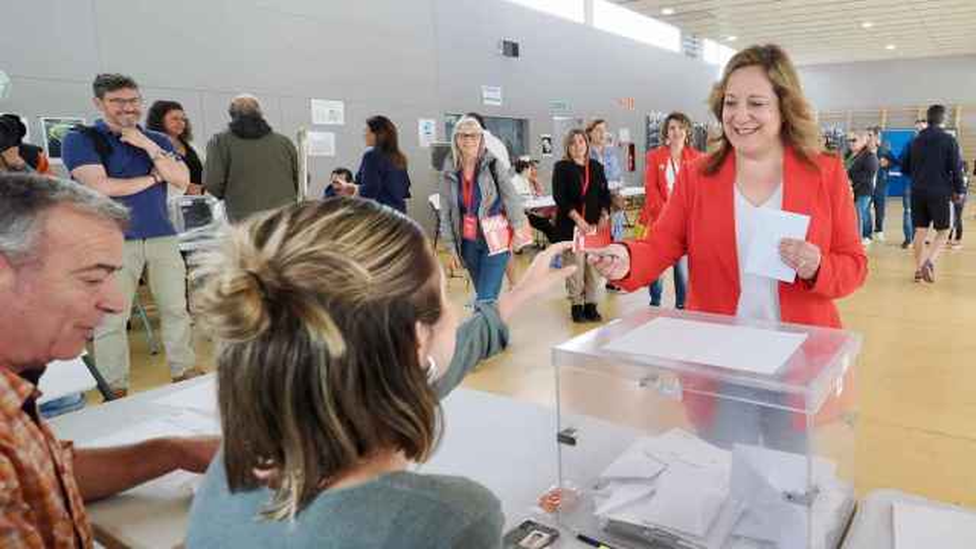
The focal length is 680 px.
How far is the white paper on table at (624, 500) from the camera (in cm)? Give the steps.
Edge pixels: (595, 503), (654, 487)
Physical size: about 9.4 cm
Apparent size = sqrt((654 - 595)^2 + (503 - 487)^2) = 61 px
Depth = focal length * physical size / apparent size = 680 * 9.4 / 61 = 104.8 cm
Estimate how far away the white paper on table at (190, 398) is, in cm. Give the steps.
Edge pixels: (155, 399), (216, 412)
Physical size: about 15.6 cm
Apparent size = sqrt((216 - 155)^2 + (412 - 399)^2) = 62 px
Depth = focal length * physical size / apparent size = 680 * 15.6 / 62 = 171.1 cm
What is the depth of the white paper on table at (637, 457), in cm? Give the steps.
Edge pixels: (601, 478), (649, 448)
Physical size: about 9.2 cm
Apparent size = sqrt((649 - 601)^2 + (478 - 448)^2) = 57 px
Depth = focal length * physical size / apparent size = 680 * 9.2 / 57 = 109.8 cm
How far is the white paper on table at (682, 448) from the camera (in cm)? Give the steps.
Edge pixels: (645, 447), (730, 452)
Physical size: about 14.0 cm
Apparent size = sqrt((730 - 645)^2 + (452 - 447)^2) = 85 px
Depth = focal length * physical size / apparent size = 680 * 14.0 / 85 = 112.0 cm
